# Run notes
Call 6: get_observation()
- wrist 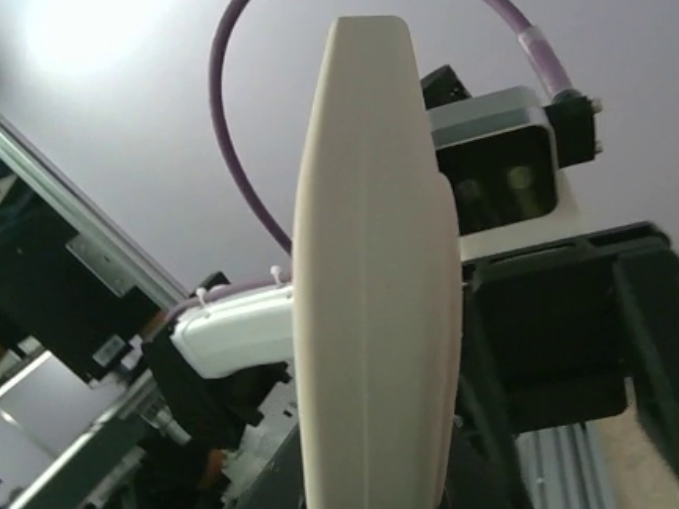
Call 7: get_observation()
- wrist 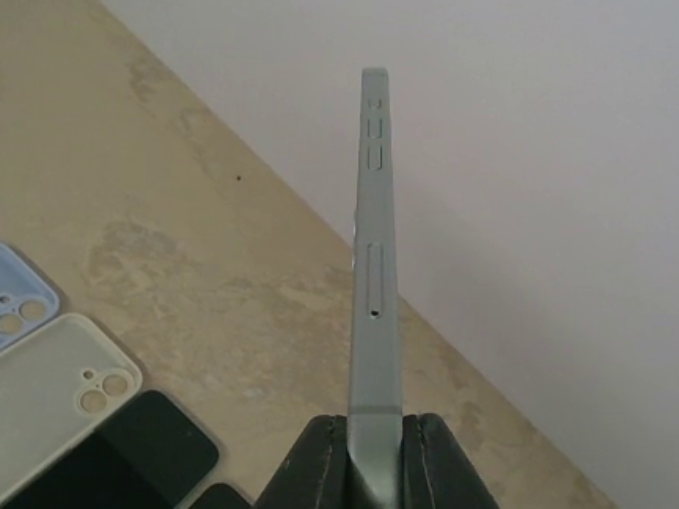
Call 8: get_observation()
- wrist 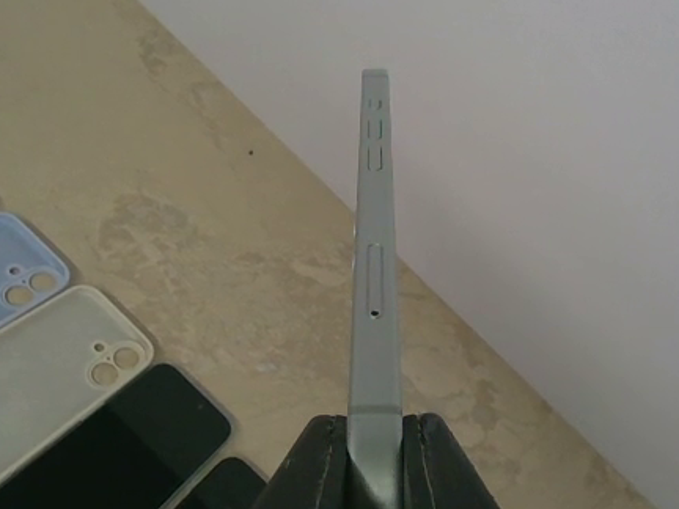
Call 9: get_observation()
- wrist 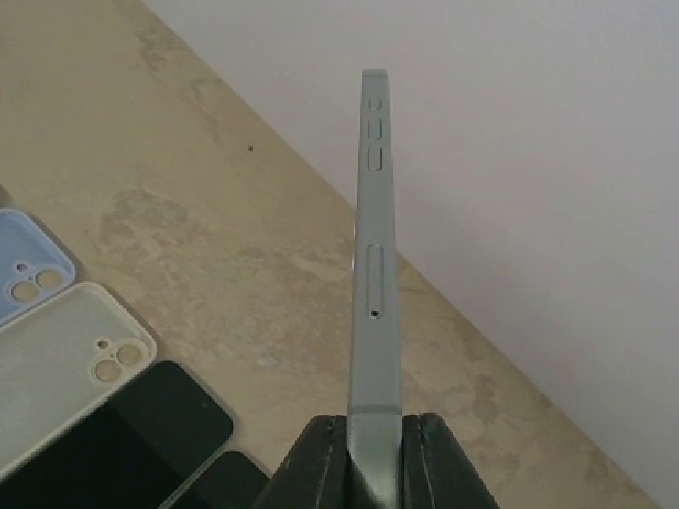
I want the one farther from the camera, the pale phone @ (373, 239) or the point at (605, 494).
point at (605, 494)
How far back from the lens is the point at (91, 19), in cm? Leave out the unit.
59.3
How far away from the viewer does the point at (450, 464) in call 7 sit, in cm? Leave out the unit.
7.3
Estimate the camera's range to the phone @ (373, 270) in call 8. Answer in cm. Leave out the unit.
11.3
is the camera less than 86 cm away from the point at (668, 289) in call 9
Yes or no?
yes
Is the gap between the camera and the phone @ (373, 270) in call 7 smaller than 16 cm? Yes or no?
yes
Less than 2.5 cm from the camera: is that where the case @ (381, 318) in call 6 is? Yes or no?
no
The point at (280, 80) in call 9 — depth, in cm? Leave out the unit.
58.0
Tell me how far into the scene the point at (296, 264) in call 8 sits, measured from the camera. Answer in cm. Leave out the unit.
53.0
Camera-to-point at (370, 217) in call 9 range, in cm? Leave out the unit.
12.5
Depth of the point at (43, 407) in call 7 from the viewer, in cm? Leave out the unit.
39.5
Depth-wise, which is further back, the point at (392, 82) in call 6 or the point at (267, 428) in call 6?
point at (267, 428) in call 6
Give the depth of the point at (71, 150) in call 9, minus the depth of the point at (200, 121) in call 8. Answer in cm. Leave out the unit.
-8.2
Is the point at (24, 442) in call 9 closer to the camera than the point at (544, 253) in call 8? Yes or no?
yes
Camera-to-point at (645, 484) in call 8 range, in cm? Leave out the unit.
54.2
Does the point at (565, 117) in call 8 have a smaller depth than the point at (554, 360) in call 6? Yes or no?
no
